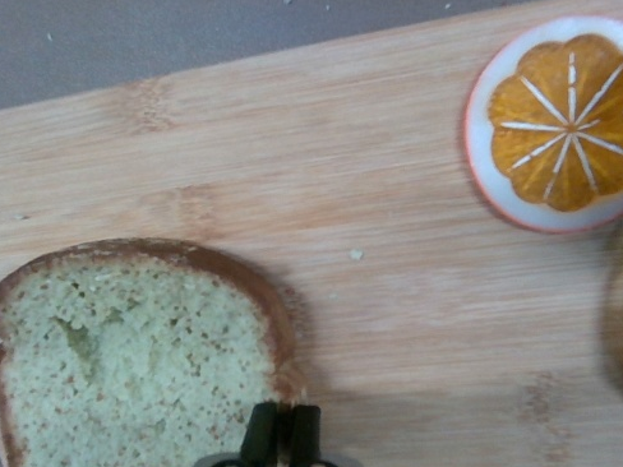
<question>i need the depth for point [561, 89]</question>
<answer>Approx. 13.6 centimeters.</answer>
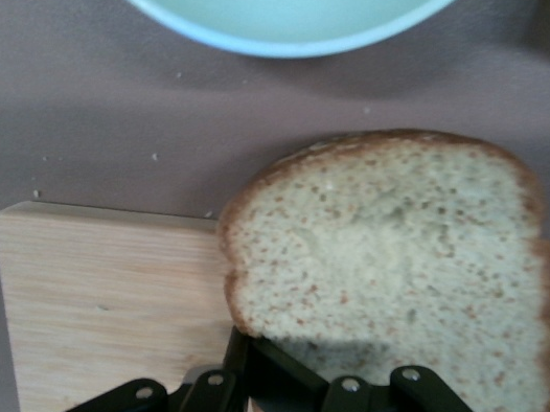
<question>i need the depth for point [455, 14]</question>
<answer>Approx. 13.5 centimeters.</answer>
